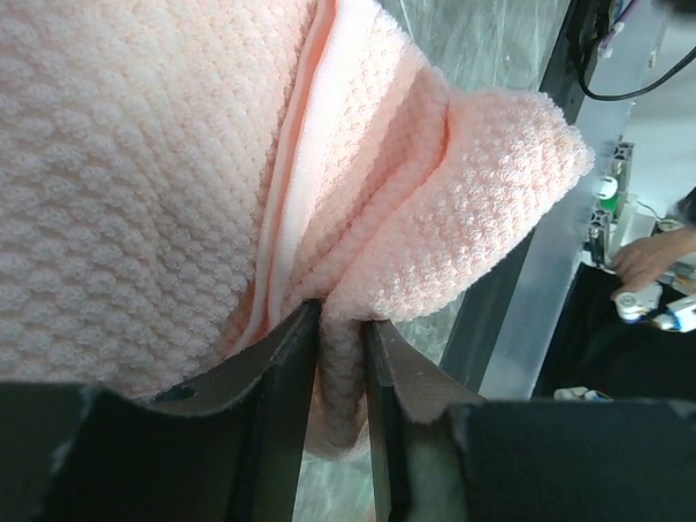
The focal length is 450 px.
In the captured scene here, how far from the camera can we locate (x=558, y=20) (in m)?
0.303

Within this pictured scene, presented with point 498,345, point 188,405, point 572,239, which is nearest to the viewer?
point 188,405

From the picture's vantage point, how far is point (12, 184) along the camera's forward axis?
7.9 centimetres

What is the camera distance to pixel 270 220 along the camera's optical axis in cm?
12.9

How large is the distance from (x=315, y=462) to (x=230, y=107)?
16.3 cm

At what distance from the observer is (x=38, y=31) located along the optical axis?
76 millimetres

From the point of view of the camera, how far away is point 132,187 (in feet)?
0.316

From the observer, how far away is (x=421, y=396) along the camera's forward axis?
0.248ft

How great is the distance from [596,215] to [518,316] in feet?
1.264

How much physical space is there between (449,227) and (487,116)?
0.116ft

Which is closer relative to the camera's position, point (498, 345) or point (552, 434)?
point (552, 434)

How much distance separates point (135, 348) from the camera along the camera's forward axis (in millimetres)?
110

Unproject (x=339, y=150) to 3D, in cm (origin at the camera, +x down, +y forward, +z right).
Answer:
(-3.4, 13.9, -0.2)

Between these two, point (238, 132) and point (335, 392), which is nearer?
point (238, 132)

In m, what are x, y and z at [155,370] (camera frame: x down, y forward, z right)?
(0.029, 0.117, -0.050)

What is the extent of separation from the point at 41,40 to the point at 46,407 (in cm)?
7.2

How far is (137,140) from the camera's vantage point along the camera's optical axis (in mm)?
93

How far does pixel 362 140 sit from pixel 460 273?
5.2 cm

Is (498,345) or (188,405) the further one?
(498,345)

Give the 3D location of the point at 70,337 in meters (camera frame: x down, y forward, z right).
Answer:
(0.016, 0.096, -0.059)

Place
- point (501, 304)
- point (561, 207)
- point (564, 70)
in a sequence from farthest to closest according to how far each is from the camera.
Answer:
1. point (561, 207)
2. point (501, 304)
3. point (564, 70)

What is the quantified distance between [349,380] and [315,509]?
0.124 metres

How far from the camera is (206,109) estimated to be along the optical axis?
105 mm
